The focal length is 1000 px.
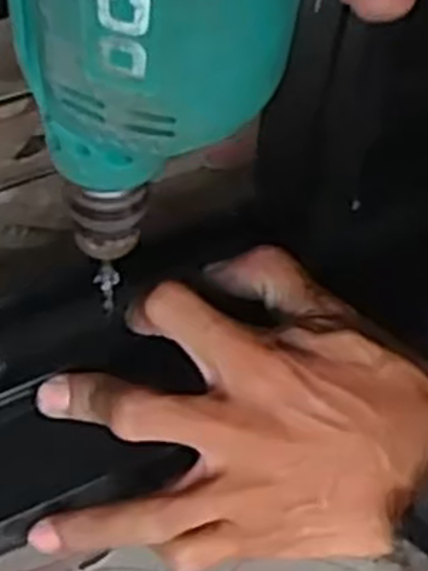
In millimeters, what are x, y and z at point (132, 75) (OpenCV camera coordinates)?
(-19, -49, 238)

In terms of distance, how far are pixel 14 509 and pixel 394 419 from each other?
0.132 metres

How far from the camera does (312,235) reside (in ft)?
1.254

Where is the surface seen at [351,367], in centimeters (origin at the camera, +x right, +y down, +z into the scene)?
(4.7, 2.8, 34.3)

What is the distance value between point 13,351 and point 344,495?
0.129 meters

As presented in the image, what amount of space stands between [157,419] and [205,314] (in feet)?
0.129

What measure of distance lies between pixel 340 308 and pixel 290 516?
7.6 centimetres

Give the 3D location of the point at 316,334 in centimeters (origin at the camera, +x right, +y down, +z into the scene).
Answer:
(3.6, 1.7, 34.7)

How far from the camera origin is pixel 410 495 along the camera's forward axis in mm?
336

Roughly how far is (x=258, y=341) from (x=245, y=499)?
2.13 inches

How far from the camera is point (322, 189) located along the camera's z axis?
1.233 ft

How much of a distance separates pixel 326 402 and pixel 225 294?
63mm

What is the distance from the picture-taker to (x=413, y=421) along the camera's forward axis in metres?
0.338

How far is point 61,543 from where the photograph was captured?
1.118 feet

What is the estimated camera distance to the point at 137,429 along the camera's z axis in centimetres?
32.9

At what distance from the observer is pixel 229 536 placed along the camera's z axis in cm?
34.2

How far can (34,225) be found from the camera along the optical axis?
0.445 metres

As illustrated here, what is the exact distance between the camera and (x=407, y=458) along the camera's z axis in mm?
337
